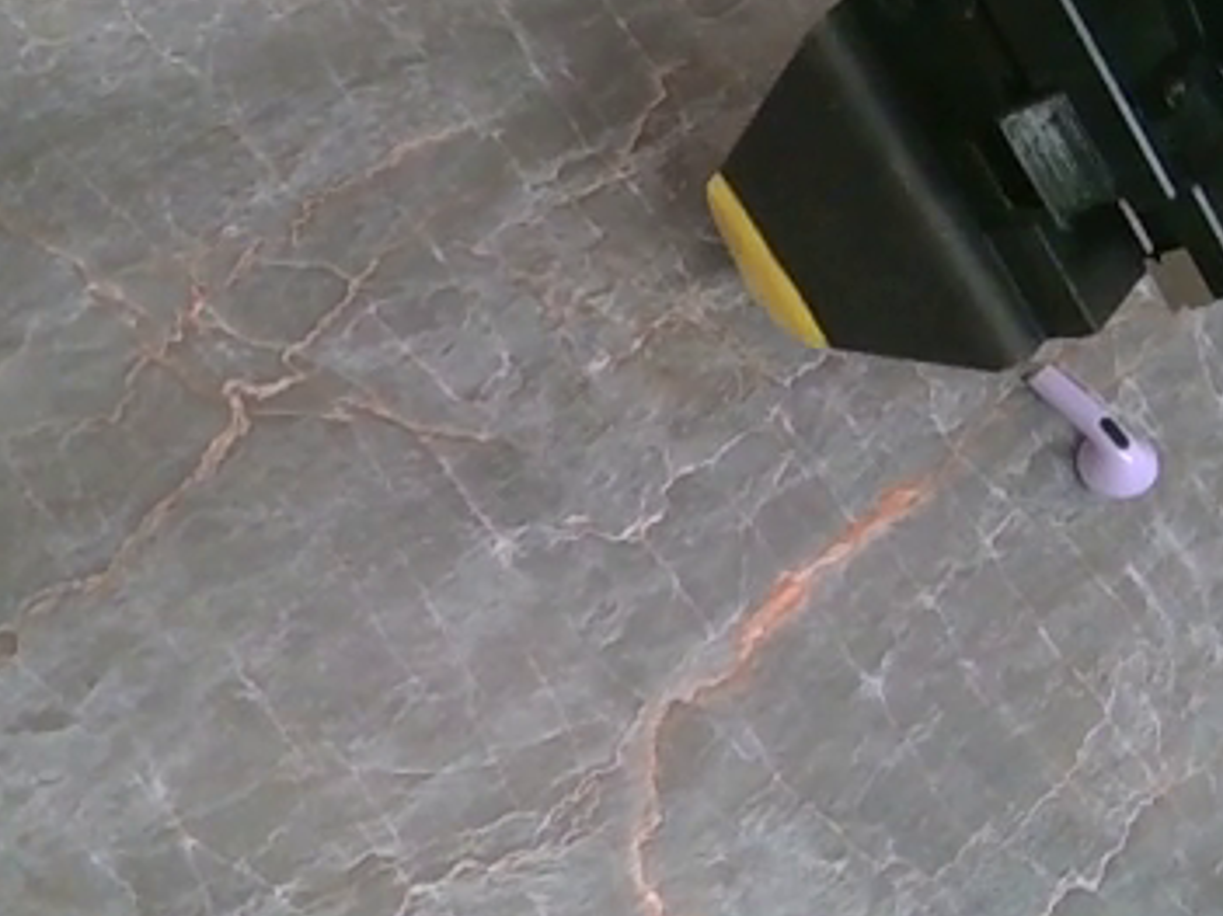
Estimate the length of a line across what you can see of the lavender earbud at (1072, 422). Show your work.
Real size ≈ 3.1 cm
Edges: (1029, 382), (1144, 489)
Size in the image = √((1144 − 1029)² + (489 − 382)²) = 157 px
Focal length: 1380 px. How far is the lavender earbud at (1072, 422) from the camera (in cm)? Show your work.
Distance from the camera = focal length × real size / size in the image = 1380 × 3.1 / 157 = 27.2 cm
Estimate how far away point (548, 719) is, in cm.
24.6
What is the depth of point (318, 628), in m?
0.236
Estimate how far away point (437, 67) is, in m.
0.257
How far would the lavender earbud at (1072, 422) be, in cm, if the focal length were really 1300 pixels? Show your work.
Distance from the camera = focal length × real size / size in the image = 1300 × 3.1 / 157 = 25.7 cm
